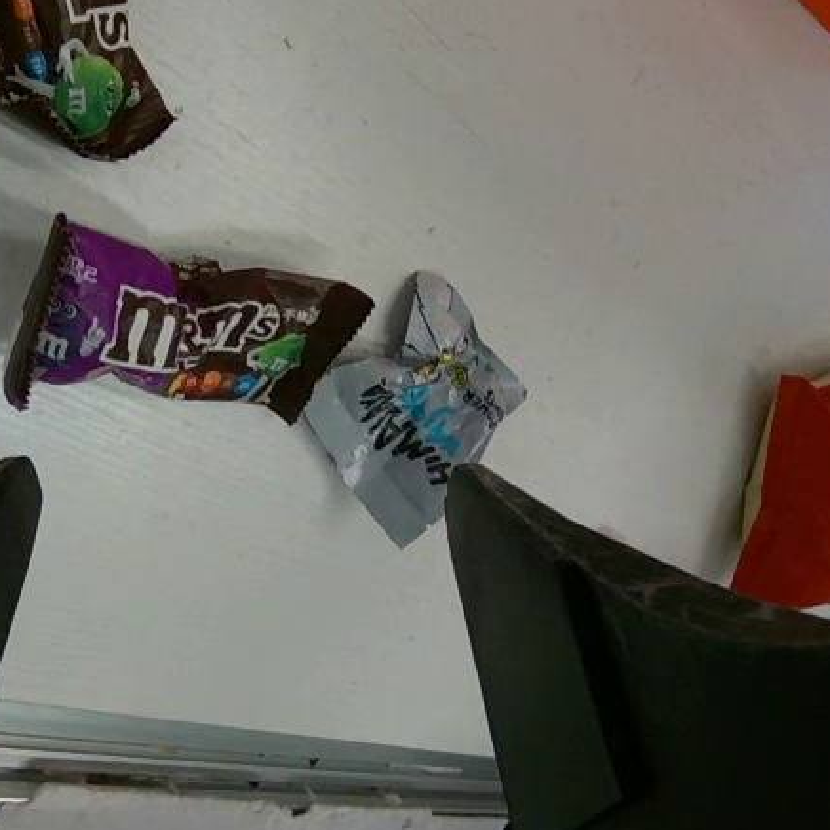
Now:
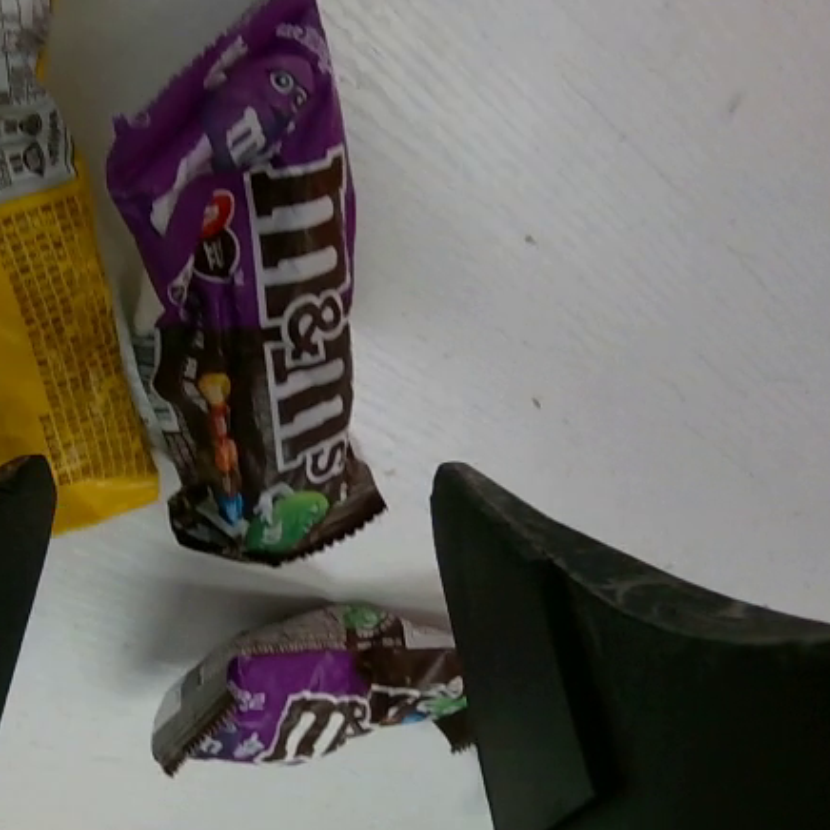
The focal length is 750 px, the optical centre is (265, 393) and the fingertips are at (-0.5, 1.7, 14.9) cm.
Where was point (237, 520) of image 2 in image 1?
[43, 80]
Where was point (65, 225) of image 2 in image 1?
out of view
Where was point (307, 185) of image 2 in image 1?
out of view
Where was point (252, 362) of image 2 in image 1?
out of view
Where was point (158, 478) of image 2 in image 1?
out of view
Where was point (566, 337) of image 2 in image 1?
out of view
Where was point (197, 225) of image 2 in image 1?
out of view
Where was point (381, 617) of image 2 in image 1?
[197, 258]
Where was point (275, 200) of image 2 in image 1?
out of view
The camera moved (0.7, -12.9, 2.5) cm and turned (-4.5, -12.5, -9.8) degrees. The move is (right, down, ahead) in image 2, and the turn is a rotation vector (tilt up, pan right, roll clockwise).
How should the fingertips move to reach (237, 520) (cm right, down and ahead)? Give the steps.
In image 1: (43, 80)
Lens distortion: small
With the camera's turn undone = (43, 80) rotated by (4.5, 12.5, 9.8) degrees = (268, 0)
Shift in y = 0 − 520 = -520 px
Pixels from centre = 0 − 393 = -393 px
Depth = (focal length × move down − pixels from centre × move ahead) ÷ shift = (750 × (-12.9) − (-393) × 2.5) ÷ (-520) = (-9675 − (-982.5)) ÷ (-520) = -8692.5 ÷ (-520) = 16.7 cm
Right of the camera = (x − centre x) × depth ÷ focal length = (237 − 265) × 16.7 ÷ 750 = -0.6 cm
Down from the camera = (y − centre y) × depth ÷ focal length = (520 − 393) × 16.7 ÷ 750 = 2.8 cm
Offset = (right, down, depth) − fingertips = (-0.6, 2.8, 16.7) − (-0.5, 1.7, 14.9) = (-0.1, 1.1, 1.8) cm
Is that point where the fingertips would close? no
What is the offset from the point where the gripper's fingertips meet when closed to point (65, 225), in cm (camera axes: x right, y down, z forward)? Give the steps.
In image 1: out of view, so can't triangulate
Depth by eye ≈ 13.4 cm
Right of the camera = (x − centre x) × depth ÷ focal length = (65 − 265) × 13.4 ÷ 750 = -3.6 cm
Down from the camera = (y − centre y) × depth ÷ focal length = (225 − 393) × 13.4 ÷ 750 = -3.0 cm
Offset = (right, down, depth) − fingertips = (-3.6, -3.0, 13.4) − (-0.5, 1.7, 14.9) = (-3.1, -4.7, -1.5) cm
Is that point where the fingertips would close? no
